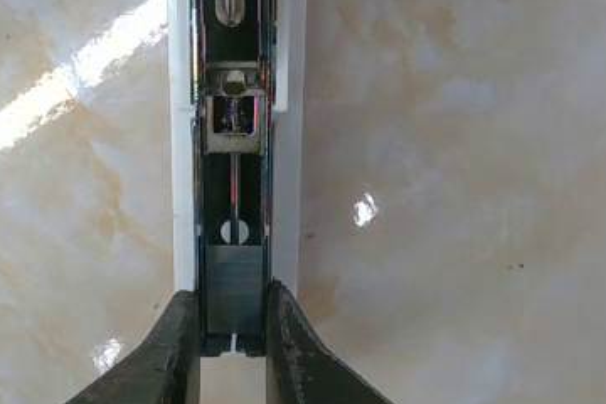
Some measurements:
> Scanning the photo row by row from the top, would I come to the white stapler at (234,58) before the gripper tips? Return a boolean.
True
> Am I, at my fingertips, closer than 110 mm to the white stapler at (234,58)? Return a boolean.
True
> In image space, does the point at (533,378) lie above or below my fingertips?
Below
